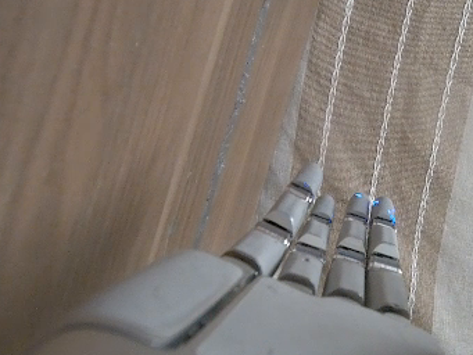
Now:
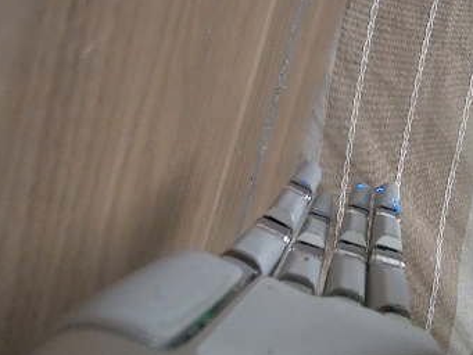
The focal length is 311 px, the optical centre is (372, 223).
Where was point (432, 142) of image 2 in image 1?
[405, 156]
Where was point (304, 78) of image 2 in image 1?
[270, 91]
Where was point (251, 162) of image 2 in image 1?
[206, 182]
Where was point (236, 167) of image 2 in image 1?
[185, 189]
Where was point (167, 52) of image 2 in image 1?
[74, 67]
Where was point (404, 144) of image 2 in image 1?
[377, 159]
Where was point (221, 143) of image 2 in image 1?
[163, 165]
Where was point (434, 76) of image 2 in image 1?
[407, 91]
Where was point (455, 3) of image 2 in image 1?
[427, 19]
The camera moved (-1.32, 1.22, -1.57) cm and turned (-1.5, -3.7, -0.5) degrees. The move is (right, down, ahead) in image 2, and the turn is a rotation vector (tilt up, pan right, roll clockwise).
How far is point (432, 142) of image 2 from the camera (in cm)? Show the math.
Match in image 1: (405, 156)
Lens distortion: small, but non-square pixels can throw off triangulation
Depth by eye ≈ 60.7 cm
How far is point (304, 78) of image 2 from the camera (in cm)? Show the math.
Match in image 1: (270, 91)
Lens distortion: small, but non-square pixels can throw off triangulation
Depth by eye ≈ 42.7 cm
